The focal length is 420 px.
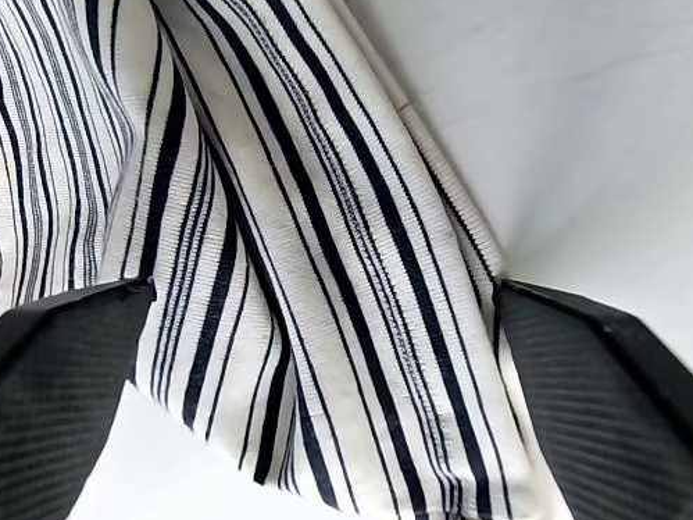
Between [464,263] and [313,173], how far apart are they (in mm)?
41

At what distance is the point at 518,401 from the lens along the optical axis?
94mm

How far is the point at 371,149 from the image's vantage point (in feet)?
0.319

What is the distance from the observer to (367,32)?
110 mm

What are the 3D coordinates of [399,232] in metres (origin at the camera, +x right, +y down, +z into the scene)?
(0.012, -0.006, 0.097)

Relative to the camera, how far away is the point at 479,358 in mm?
96

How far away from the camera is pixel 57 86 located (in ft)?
0.429

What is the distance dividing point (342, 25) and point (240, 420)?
10.6cm

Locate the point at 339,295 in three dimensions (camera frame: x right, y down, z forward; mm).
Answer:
(-2, 9, 104)

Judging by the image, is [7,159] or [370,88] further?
[7,159]

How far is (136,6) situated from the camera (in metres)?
0.113

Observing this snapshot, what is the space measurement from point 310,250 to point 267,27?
0.059 metres

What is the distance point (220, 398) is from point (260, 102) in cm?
8.0

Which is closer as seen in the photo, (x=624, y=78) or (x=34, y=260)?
(x=624, y=78)

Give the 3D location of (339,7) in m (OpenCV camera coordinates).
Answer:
(-0.002, -0.063, 0.107)

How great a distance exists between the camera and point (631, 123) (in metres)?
0.093

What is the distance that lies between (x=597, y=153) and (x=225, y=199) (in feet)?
0.290

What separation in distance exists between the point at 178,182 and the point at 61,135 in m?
0.057

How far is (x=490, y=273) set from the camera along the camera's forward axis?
96 mm

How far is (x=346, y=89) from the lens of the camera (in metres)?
0.104
